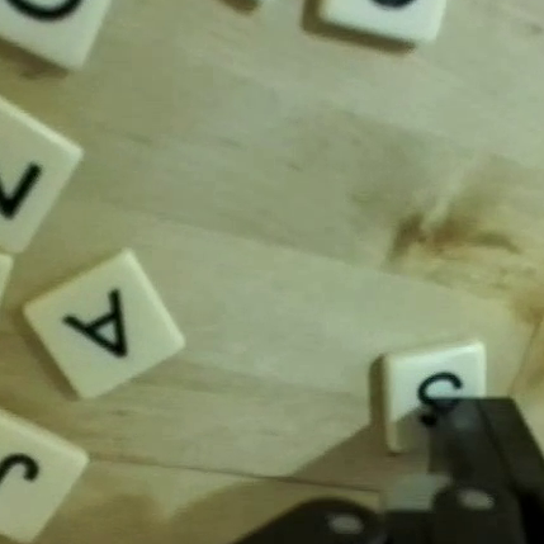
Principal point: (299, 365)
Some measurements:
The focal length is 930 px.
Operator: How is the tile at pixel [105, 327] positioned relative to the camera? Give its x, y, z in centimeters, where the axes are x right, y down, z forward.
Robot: (-3.0, -0.6, 14.3)
